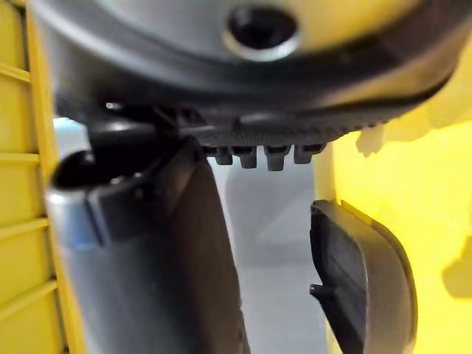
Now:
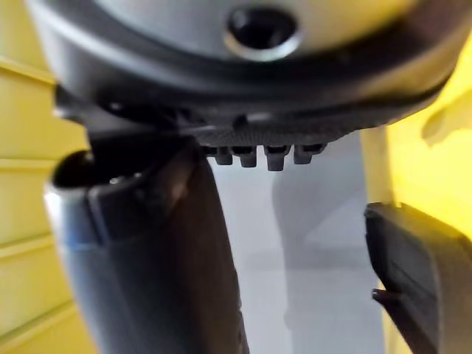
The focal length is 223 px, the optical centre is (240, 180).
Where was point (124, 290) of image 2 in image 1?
on the gripper
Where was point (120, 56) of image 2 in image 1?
moved
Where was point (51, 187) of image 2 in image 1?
on the gripper
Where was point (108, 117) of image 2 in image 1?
moved
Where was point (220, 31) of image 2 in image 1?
moved
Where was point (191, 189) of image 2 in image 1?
on the gripper
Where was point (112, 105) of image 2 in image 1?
on the gripper
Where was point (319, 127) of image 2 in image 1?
on the gripper
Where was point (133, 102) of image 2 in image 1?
on the gripper
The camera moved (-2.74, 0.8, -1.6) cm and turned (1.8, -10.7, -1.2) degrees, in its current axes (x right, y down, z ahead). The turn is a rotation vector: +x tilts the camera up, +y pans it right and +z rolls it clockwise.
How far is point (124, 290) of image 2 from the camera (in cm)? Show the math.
In image 1: it moves with the camera, so can't triangulate
Estimated depth ≈ 6.8 cm
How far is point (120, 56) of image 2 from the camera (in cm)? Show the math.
In image 1: it moved, so can't triangulate
Estimated depth ≈ 5.0 cm
